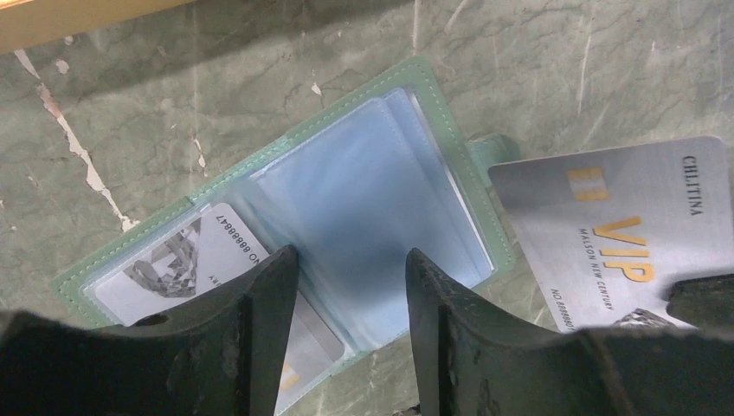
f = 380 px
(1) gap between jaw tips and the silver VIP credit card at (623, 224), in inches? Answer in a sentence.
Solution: The straight-line distance between the gripper tips and the silver VIP credit card at (623, 224) is 3.6 inches.
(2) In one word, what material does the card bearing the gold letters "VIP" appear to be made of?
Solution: Plastic
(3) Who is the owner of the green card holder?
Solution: The photo does not show who owns the card holder.
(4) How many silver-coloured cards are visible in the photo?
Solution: Two cards
